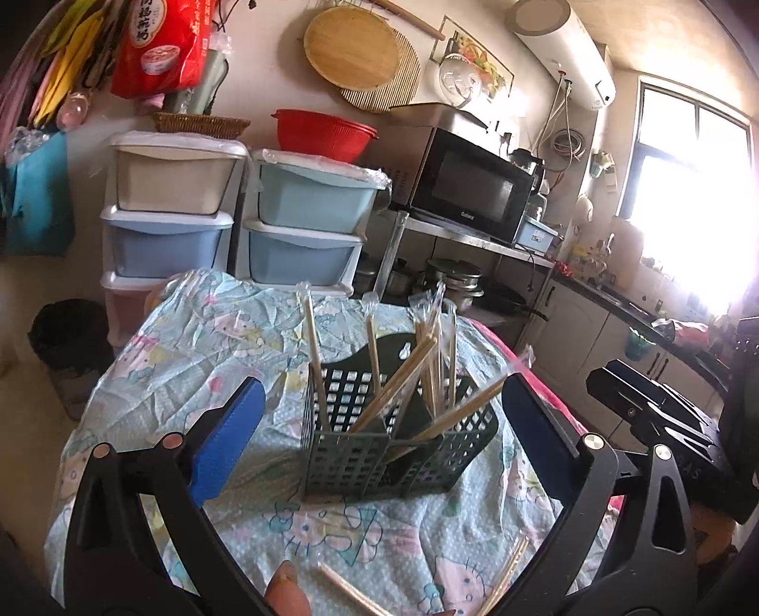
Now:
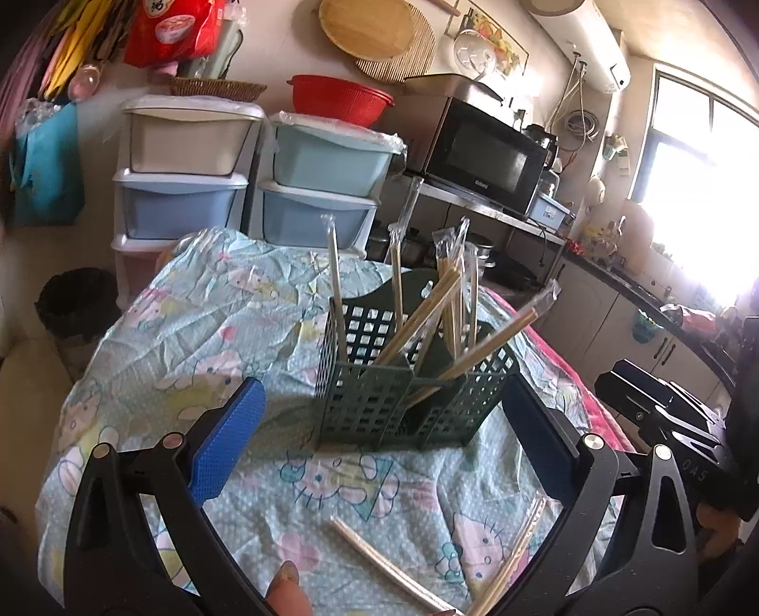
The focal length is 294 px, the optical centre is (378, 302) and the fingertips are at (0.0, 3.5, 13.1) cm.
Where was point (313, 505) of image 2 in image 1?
[302, 552]
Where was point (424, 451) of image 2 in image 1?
[407, 499]
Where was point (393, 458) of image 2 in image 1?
[377, 507]
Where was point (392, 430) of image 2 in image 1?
[374, 483]
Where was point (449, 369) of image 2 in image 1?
[427, 429]
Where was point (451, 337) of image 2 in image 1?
[430, 396]
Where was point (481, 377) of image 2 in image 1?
[457, 436]
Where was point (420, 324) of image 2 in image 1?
[396, 391]
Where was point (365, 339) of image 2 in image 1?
[346, 399]
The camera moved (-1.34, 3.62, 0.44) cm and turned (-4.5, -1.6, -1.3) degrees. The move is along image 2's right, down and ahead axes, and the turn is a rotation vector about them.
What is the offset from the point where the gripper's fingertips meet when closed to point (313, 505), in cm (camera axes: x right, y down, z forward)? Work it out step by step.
Same point in image 1: (302, 552)
Lens distortion: too large to triangulate
Estimated depth ≈ 18.9 cm
Right of the camera ≈ -5.2 cm
Down from the camera ≈ 16.3 cm
Offset = (right, down, depth) − fingertips = (-5.2, 16.3, 18.9) − (0.0, 3.5, 13.1) = (-5.2, 12.8, 5.8) cm
Is that point where the fingertips would close? no
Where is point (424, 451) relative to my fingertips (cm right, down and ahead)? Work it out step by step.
Same point in image 1: (407, 499)
Lens distortion: too large to triangulate
Estimated depth ≈ 26.8 cm
Right of the camera ≈ 4.7 cm
Down from the camera ≈ 15.2 cm
Offset = (right, down, depth) − fingertips = (4.7, 15.2, 26.8) − (0.0, 3.5, 13.1) = (4.7, 11.7, 13.7) cm
Is that point where the fingertips would close? no
